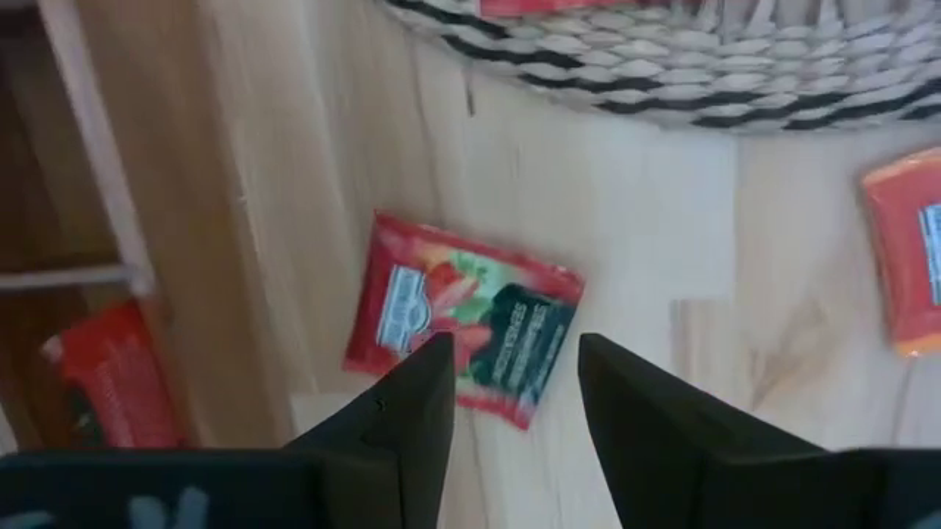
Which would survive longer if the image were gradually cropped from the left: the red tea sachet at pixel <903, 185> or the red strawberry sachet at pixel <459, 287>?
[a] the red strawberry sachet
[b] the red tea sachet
[b] the red tea sachet
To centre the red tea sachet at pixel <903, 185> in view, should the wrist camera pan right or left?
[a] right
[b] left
[a] right
